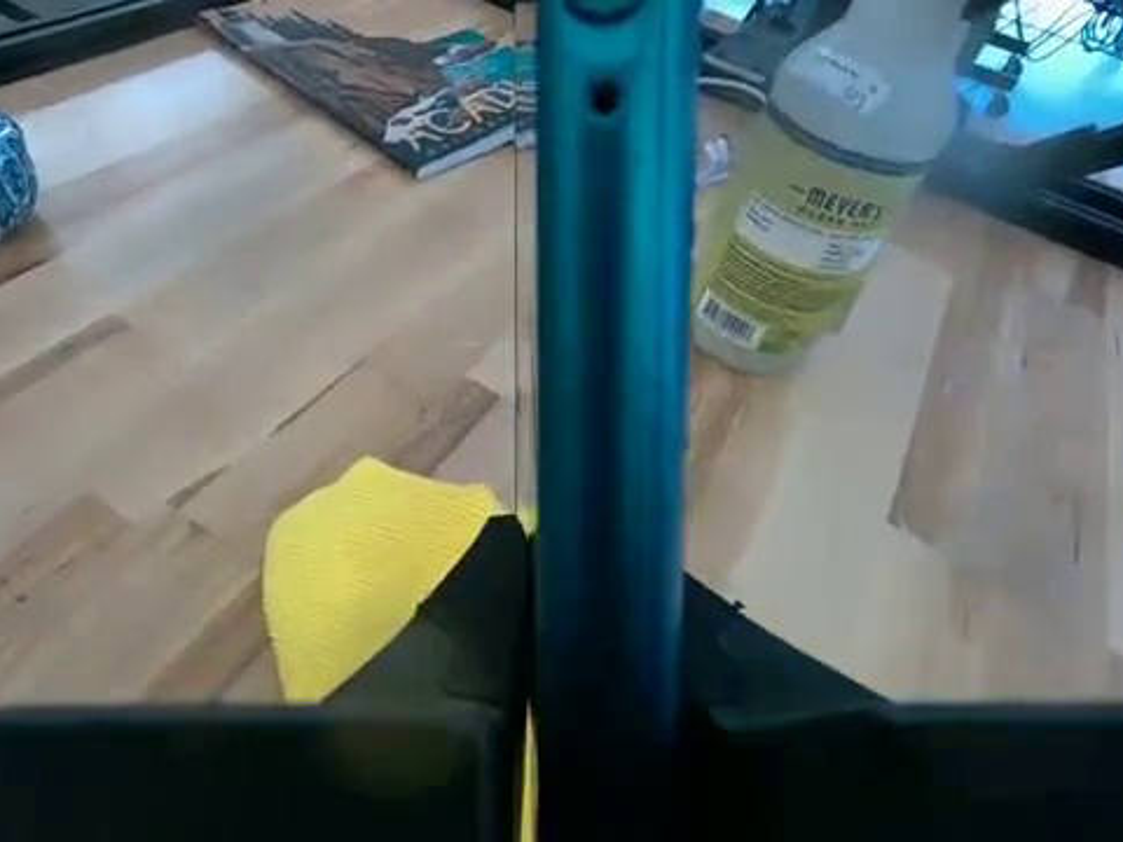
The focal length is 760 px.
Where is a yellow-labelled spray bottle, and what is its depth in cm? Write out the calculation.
Pixel: (850, 132)
Endpoints: (749, 133), (902, 210)
Size in pixels = sqrt((902 - 749)**2 + (210 - 133)**2) = 171 px
Real size ~ 6.7 cm
Distance from the camera = focal length * real size / size in pixels = 760 * 6.7 / 171 = 29.8 cm
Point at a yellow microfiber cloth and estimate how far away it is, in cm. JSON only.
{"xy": [377, 534], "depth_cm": 24.6}
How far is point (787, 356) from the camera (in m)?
0.357
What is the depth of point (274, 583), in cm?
24.3
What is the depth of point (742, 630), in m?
0.072
